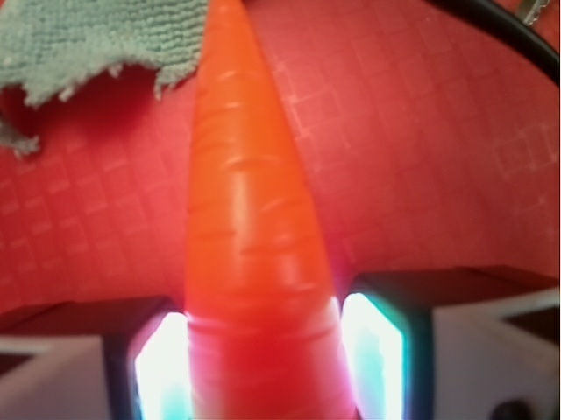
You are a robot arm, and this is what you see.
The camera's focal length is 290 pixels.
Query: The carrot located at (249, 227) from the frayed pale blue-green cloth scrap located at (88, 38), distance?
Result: Around 5.4 cm, point to point.
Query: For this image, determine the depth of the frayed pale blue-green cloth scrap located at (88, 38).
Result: Maybe 5.8 cm.
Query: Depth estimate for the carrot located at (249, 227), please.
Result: Approximately 4.8 cm.
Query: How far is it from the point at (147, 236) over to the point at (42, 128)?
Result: roughly 3.9 cm
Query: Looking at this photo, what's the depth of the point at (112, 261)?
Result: Close to 6.8 cm.
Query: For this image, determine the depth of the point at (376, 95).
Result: 6.5 cm.
